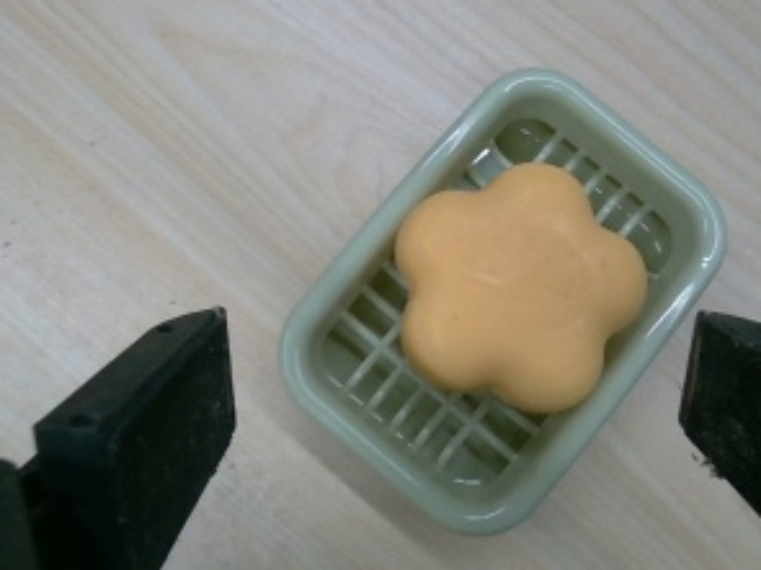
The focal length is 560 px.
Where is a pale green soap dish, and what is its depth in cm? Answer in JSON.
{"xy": [475, 457], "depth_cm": 16.2}
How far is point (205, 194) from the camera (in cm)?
18.7
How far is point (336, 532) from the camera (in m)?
0.178
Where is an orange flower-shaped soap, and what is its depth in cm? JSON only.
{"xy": [524, 279], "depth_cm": 13.5}
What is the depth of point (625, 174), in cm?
16.7
